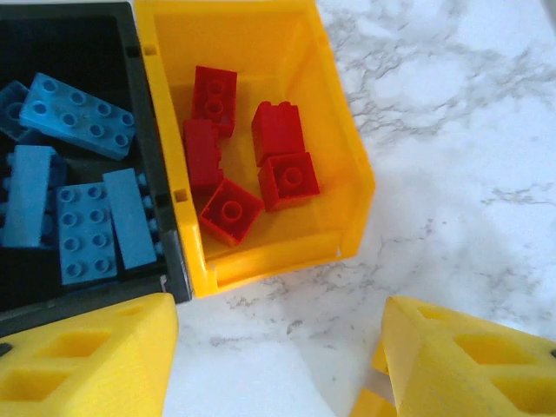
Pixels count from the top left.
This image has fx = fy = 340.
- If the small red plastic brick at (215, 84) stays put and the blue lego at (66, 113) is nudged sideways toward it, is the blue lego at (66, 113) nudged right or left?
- right
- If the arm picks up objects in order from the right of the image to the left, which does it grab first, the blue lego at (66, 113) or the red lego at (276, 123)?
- the red lego
